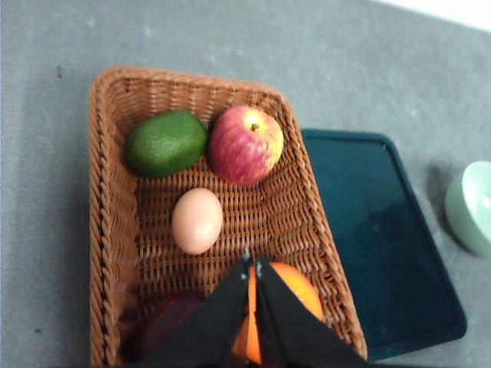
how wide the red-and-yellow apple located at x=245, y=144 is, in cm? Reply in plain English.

A grasp on the red-and-yellow apple located at x=245, y=144 requires a jaw opening of about 6.9 cm.

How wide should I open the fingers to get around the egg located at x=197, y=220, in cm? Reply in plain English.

The egg located at x=197, y=220 is roughly 4.4 cm across.

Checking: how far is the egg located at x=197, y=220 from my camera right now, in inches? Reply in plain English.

Seen from the camera, the egg located at x=197, y=220 lies at a depth of 11.6 in.

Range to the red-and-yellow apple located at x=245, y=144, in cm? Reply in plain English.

Seen from the camera, the red-and-yellow apple located at x=245, y=144 lies at a depth of 31.3 cm.

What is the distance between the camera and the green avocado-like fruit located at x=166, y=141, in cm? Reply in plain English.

In camera coordinates, the green avocado-like fruit located at x=166, y=141 has a depth of 30.1 cm.

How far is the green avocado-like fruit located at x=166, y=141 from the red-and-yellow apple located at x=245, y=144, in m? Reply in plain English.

Going straight from the green avocado-like fruit located at x=166, y=141 to the red-and-yellow apple located at x=245, y=144 covers 0.069 m.

